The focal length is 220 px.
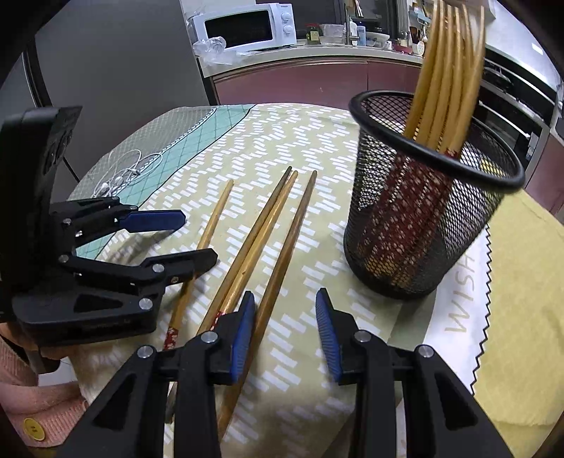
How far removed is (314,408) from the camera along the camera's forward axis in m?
0.09

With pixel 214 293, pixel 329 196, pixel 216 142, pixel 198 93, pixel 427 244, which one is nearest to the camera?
pixel 427 244

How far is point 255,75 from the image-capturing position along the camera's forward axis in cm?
60.0

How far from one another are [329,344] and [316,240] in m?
0.08

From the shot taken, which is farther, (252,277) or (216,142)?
(216,142)

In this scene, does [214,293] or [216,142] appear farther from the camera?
[216,142]

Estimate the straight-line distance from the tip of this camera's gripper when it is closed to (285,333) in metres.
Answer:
0.02

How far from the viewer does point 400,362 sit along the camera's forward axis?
66 mm

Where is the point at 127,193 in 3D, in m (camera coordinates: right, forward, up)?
(-0.219, 0.239, 0.072)

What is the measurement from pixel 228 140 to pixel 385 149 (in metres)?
0.25

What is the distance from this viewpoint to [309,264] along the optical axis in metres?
0.14

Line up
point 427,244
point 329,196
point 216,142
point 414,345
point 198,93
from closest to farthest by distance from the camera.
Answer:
point 427,244, point 414,345, point 329,196, point 216,142, point 198,93

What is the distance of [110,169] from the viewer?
0.30m

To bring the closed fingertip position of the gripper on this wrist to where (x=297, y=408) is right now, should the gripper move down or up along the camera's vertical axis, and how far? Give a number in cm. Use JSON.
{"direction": "down", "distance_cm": 5.2}

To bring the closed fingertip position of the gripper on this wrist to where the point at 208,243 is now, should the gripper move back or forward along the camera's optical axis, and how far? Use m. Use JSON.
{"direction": "forward", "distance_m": 0.037}

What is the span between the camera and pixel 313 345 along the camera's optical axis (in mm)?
113

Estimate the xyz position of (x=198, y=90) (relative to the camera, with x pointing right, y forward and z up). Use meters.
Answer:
(-0.260, 0.499, 0.469)

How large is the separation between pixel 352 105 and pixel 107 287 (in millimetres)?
153

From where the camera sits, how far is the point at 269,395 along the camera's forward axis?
99 mm

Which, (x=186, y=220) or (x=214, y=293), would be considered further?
(x=186, y=220)

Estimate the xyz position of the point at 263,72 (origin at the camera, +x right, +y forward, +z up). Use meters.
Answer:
(-0.073, 0.600, 0.626)

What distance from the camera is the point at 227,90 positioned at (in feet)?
1.98

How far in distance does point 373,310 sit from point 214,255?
0.369ft

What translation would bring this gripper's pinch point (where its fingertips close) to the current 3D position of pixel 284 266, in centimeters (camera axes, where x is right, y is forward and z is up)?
(0.0, 1.6, 2.2)

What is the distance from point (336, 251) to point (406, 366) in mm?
95

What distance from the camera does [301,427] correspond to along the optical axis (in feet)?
0.28

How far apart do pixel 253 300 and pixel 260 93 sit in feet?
2.67
